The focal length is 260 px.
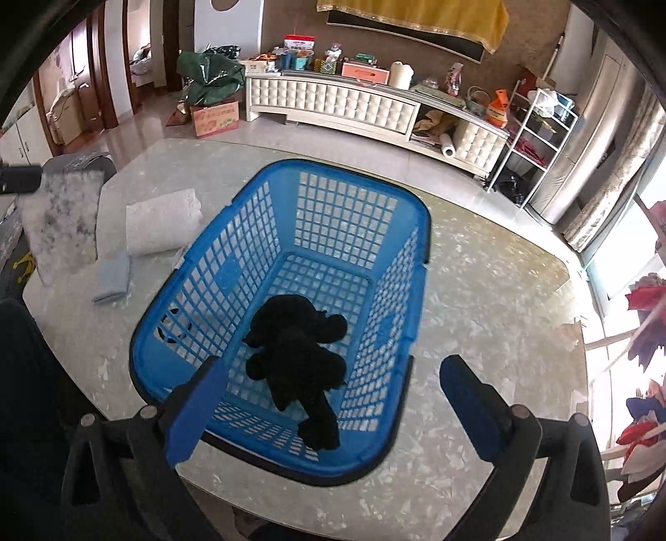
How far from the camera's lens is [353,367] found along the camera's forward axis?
256 mm

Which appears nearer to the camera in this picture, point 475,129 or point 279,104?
point 475,129

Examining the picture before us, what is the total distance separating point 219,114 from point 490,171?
178.0cm

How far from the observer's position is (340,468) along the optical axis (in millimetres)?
106

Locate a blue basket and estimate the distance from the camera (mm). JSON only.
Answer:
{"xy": [421, 232], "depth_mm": 214}

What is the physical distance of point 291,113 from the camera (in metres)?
1.375

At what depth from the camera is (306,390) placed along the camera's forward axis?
0.565 ft

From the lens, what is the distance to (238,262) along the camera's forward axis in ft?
0.779

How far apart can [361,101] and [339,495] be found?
165.2 cm

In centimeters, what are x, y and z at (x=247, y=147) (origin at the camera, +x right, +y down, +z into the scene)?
(-20.1, -30.8, 49.8)

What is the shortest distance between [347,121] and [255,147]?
1.121m

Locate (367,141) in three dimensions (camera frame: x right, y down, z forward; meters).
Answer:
(0.203, -0.899, 1.434)

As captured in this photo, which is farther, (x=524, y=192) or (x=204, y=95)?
(x=524, y=192)

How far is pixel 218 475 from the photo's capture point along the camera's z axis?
0.183m

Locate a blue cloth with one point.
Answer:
[112, 277]

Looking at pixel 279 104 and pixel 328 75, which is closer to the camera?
pixel 328 75

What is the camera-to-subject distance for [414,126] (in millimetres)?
1362

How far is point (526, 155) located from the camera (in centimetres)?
107.4

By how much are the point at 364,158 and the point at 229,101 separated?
966mm
